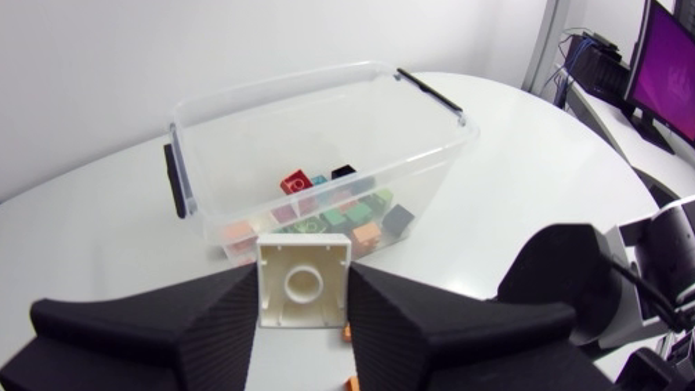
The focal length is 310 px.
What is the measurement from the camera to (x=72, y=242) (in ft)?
1.094

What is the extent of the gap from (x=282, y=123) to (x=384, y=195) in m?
0.164

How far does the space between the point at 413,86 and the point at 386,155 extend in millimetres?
119

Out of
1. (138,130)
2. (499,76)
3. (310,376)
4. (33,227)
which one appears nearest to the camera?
(310,376)

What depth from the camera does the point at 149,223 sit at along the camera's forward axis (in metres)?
0.384

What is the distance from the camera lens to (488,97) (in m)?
0.765

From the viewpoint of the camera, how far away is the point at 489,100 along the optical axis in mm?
751

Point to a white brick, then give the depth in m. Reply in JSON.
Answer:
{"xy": [303, 290], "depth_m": 0.103}

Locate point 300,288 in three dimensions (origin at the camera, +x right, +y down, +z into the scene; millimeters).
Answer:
(-16, 32, 103)

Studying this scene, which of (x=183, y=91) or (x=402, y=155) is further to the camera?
(x=183, y=91)

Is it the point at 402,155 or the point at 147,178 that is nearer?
the point at 402,155

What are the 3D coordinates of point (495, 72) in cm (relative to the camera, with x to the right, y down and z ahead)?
(60.1, -47.3, 107.8)

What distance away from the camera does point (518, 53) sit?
108.9cm

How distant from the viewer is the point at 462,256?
404 mm

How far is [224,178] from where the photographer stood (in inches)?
14.26

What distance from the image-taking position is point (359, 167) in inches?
19.49

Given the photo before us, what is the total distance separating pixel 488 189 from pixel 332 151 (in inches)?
10.94

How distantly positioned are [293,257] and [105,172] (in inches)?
21.29
